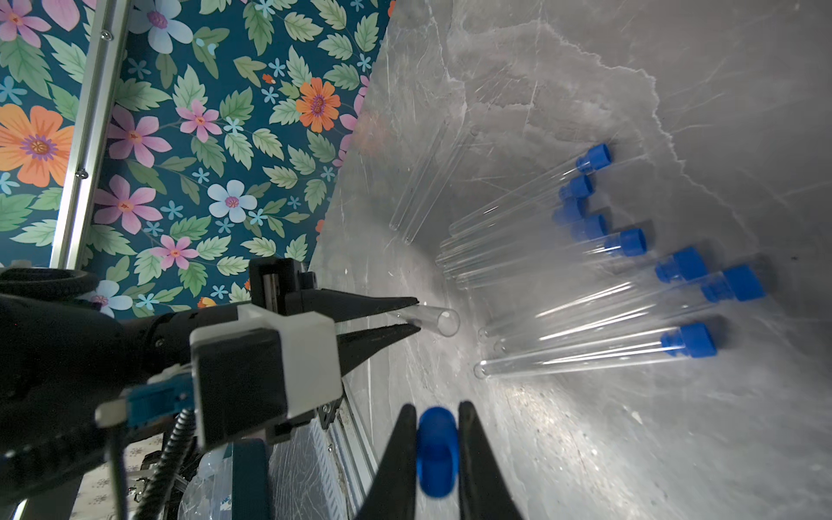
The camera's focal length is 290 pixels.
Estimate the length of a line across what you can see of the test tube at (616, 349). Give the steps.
True span ≈ 16.0 cm
Endpoints: (474, 368), (711, 338)
Apparent span = √((711 - 474)² + (368 - 338)²) = 239 px
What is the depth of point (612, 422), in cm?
17.4
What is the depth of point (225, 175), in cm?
61.0
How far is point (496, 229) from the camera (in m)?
0.271
